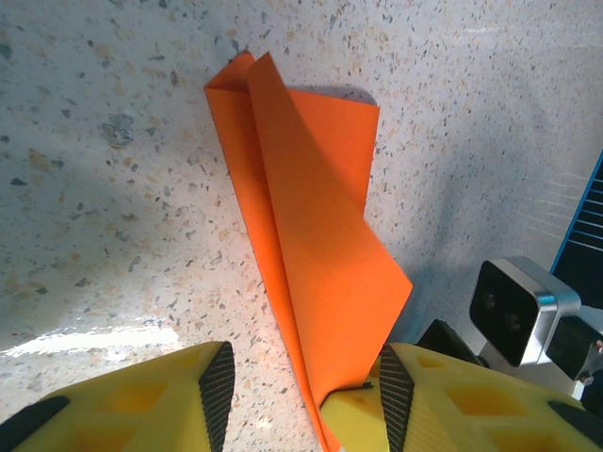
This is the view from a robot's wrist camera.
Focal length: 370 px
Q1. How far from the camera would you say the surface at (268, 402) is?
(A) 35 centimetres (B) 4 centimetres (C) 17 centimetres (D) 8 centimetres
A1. (C) 17 centimetres

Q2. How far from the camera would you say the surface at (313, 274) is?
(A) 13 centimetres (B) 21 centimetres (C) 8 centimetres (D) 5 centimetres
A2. (A) 13 centimetres

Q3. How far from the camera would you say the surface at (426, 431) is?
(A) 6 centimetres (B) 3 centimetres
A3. (A) 6 centimetres

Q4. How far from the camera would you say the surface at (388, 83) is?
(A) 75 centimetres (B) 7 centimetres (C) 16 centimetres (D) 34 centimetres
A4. (C) 16 centimetres

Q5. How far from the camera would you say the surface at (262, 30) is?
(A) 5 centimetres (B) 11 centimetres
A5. (B) 11 centimetres

